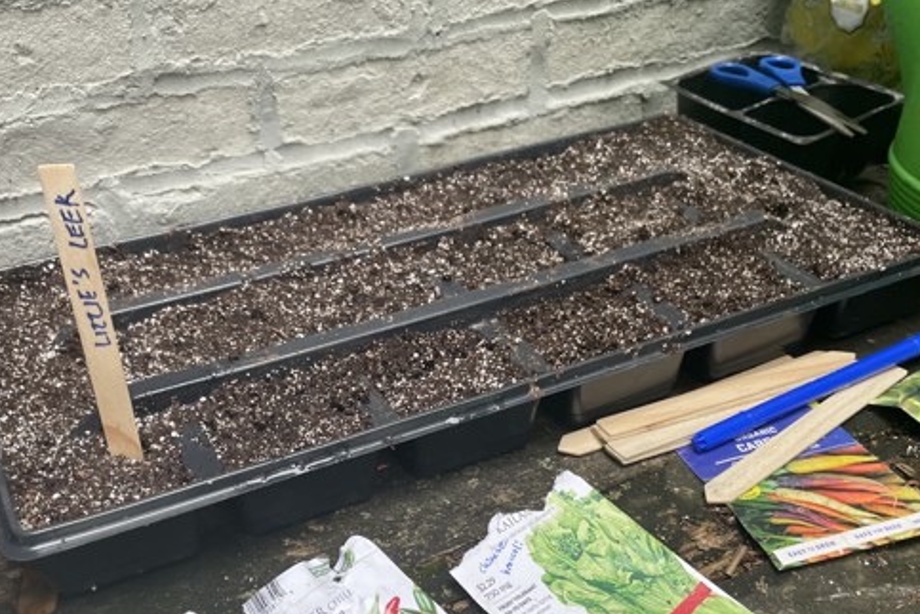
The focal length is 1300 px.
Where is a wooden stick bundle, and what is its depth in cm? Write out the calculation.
Position in the image: (698, 409)
Edges: (560, 450), (854, 355)
Size in the image = √((854 - 560)² + (450 - 355)²) = 309 px
Actual size ≈ 14.6 cm
Depth = focal length · actual size / size in the image = 1300 · 14.6 / 309 = 61.4 cm
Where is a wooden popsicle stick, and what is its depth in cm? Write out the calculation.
Position in the image: (90, 306)
Edges: (52, 164), (132, 458)
Size in the image = √((132 - 52)² + (458 - 164)²) = 305 px
Actual size ≈ 12.1 cm
Depth = focal length · actual size / size in the image = 1300 · 12.1 / 305 = 51.6 cm
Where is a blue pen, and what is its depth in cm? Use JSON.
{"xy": [821, 388], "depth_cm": 62.1}
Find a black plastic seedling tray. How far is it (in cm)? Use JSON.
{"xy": [429, 428], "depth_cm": 56.8}
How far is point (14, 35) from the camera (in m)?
0.653
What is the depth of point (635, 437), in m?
0.606
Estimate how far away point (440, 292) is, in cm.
65.1
